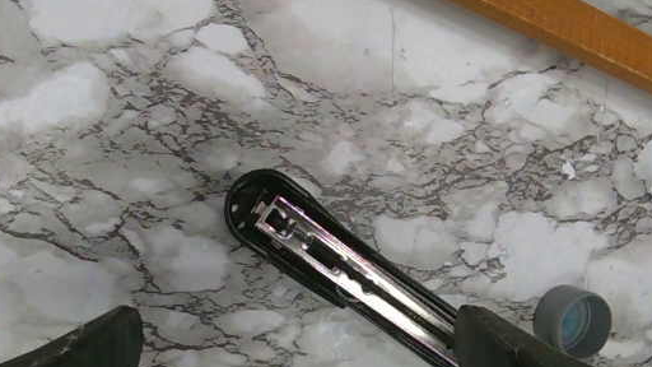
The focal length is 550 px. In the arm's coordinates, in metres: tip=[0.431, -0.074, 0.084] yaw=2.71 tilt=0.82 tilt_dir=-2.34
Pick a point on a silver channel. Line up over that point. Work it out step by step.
Silver channel: at (304, 232)
Spot straight below the gripper: (247, 279)
Gap right in the image: about 0.018 m
Gap up in the image: about 0.018 m
Image right, in the arm's axes = (cos(yaw), sin(yaw)) = (cos(2.71), sin(2.71)) = (-0.908, 0.418)
Image up, in the arm's axes = (-sin(yaw), cos(yaw)) = (-0.418, -0.908)
Move = gap right * image right + gap up * image up = 0.018 * (-0.908, 0.418) + 0.018 * (-0.418, -0.908) = (-0.024, -0.009) m
Target = tip + move = (0.431, -0.074) + (-0.024, -0.009) = (0.407, -0.083) m
Length of the move = sqrt((-0.024)^2 + (-0.009)^2) = 0.026 m
Lined up before the move (within 0.02 m)? 0.026 >= 0.02, so no
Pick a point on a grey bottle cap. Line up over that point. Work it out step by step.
Grey bottle cap: at (571, 321)
Spot straight below the gripper: (247, 279)
Gap right in the image: about 0.147 m
Gap up in the image: about -0.028 m
Image right, in the arm's axes = (cos(yaw), sin(yaw)) = (cos(2.71), sin(2.71)) = (-0.908, 0.418)
Image up, in the arm's axes = (-sin(yaw), cos(yaw)) = (-0.418, -0.908)
Move = gap right * image right + gap up * image up = 0.147 * (-0.908, 0.418) + (-0.028) * (-0.418, -0.908) = (-0.122, 0.087) m
Target = tip + move = (0.431, -0.074) + (-0.122, 0.087) = (0.309, 0.013) m
Length of the move = sqrt((-0.122)^2 + 0.087^2) = 0.150 m
Lined up before the move (within 0.02 m)? 0.150 >= 0.02, so no
